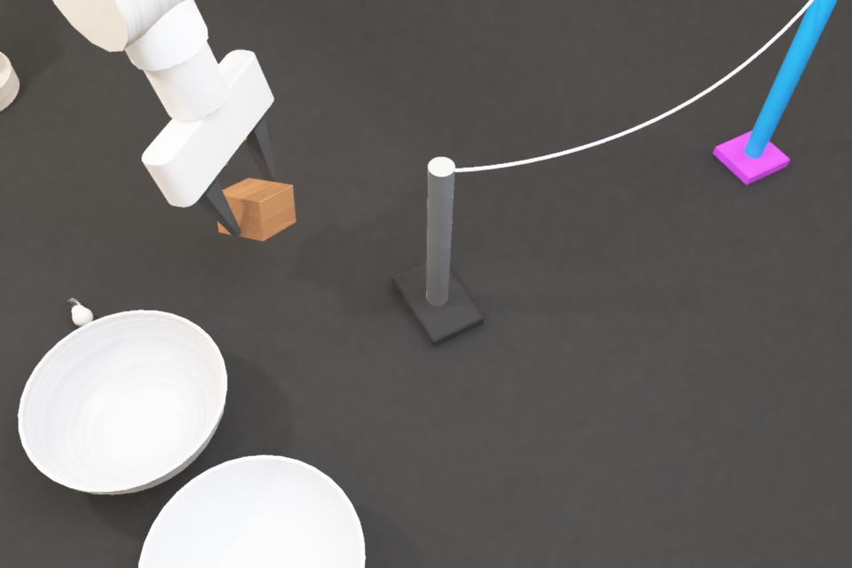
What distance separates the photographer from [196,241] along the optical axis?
919 mm

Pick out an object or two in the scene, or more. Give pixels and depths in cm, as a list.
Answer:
- bowl [123,402]: 79.5 cm
- bulb [80,312]: 83.8 cm

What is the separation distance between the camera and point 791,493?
751mm

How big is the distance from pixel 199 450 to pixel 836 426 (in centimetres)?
60.2

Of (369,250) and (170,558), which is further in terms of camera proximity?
(369,250)

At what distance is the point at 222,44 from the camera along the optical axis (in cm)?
112.2

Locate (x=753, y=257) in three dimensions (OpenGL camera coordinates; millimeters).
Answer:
(367, 29, -912)

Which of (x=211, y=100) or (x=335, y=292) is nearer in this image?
(x=211, y=100)

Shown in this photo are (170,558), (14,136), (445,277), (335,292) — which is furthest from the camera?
(14,136)

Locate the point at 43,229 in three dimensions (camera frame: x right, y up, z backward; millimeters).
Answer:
(-436, 62, -927)

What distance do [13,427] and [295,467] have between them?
29.7 cm

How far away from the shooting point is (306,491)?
28.06 inches

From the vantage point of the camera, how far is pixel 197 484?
0.691m

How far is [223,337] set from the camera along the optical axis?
845 mm

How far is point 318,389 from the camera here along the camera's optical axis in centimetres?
81.0

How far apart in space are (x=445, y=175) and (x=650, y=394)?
0.313 metres

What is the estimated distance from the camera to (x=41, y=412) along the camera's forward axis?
2.435 feet

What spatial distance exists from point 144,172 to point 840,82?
2.988ft
